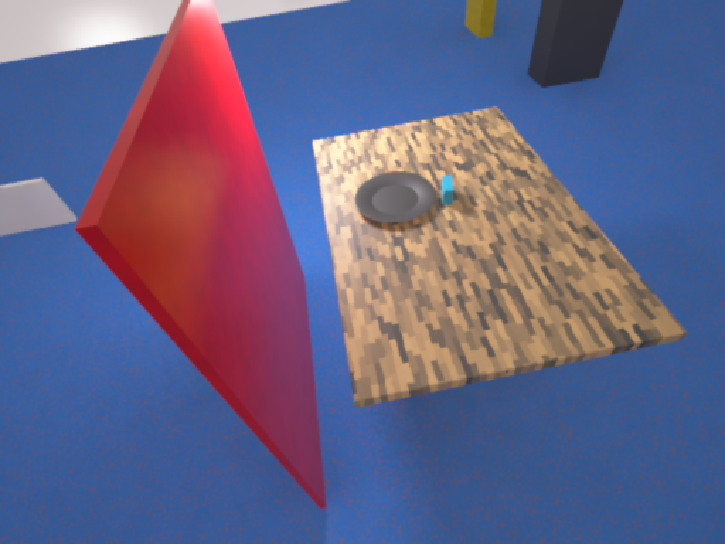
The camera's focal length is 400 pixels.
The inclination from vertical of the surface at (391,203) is 90°.
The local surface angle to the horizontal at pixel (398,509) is 0°.
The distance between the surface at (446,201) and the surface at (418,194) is 8 cm.
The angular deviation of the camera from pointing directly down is 42°.
